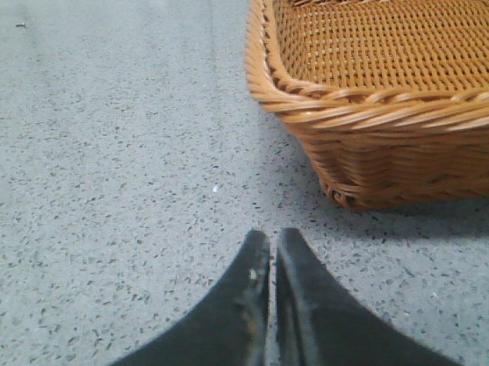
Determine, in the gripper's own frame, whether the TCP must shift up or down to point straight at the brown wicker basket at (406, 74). In gripper coordinates, the vertical direction toward the brown wicker basket at (406, 74) is up.
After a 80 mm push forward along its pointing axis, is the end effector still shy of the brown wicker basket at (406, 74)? Yes
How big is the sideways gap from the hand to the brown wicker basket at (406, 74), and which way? For the fingers to line up with the brown wicker basket at (406, 74), the hand should shift 3.7 in to the right.
